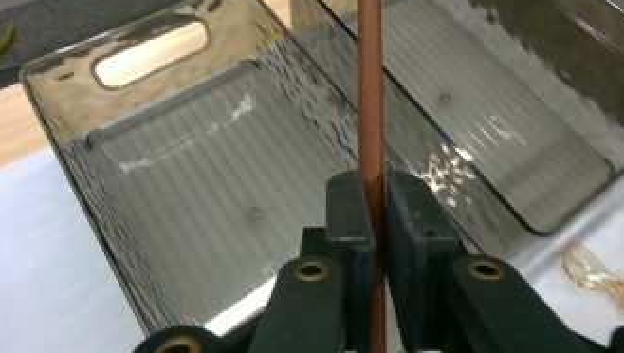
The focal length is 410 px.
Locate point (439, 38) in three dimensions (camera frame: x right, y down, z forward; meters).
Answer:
(0.118, -0.128, 0.375)

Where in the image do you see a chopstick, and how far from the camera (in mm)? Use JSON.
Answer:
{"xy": [370, 92], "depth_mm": 94}

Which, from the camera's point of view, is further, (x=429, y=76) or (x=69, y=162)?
(x=429, y=76)

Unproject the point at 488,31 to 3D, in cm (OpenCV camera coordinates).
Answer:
(16.1, -13.2, 36.3)

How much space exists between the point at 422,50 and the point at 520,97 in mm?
96

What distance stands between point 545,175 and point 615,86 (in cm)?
7.9

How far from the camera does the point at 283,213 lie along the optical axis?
294 mm

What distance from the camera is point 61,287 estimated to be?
10.72 inches

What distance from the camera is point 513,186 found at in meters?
0.30

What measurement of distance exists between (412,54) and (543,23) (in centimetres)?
10.7

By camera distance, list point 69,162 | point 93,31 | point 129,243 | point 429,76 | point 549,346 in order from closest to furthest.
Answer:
1. point 549,346
2. point 69,162
3. point 129,243
4. point 429,76
5. point 93,31

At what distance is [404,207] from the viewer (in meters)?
0.09

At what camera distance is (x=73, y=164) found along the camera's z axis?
0.24 m

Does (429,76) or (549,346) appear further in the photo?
(429,76)

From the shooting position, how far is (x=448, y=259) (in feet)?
0.24

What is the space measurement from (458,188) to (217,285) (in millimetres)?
165

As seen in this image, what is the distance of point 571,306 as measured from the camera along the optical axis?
0.26 metres

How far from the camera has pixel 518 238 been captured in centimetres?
21.7
